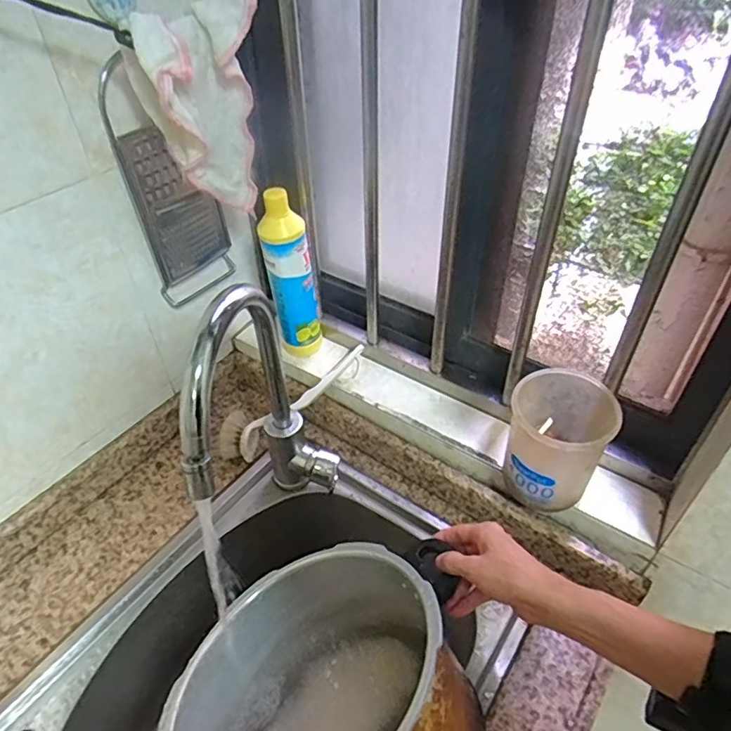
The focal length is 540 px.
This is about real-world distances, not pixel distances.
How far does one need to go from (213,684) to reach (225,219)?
0.544 meters

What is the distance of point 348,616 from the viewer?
57.4cm

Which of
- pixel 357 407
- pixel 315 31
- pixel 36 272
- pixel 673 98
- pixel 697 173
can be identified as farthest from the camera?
pixel 357 407

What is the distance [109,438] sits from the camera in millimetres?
694

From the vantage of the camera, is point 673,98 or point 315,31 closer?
point 673,98

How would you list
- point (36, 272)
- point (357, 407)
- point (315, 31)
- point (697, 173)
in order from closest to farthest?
1. point (697, 173)
2. point (36, 272)
3. point (315, 31)
4. point (357, 407)

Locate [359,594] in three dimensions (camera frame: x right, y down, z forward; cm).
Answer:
(-0.6, 24.0, 56.7)

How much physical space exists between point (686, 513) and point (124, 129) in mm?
675

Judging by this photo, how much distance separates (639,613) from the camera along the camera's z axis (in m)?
0.401

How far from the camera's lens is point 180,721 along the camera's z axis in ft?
1.535

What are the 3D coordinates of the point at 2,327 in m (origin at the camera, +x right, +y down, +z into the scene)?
(-0.361, -0.038, 0.538)

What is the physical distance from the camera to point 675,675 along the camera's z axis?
1.254ft

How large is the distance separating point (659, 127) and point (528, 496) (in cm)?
37.3

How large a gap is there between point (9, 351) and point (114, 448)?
7.75 inches

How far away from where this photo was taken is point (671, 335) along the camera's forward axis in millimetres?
559

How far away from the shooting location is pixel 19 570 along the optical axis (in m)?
0.632

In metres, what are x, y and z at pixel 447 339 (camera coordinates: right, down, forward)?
(0.106, -0.033, 0.700)

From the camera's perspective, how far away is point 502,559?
0.450 metres

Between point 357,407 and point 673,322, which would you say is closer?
point 673,322

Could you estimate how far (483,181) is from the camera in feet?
1.841

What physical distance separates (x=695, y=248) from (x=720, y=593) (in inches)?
36.66

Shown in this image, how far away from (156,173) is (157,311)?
0.563ft

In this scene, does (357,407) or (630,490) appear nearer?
(630,490)
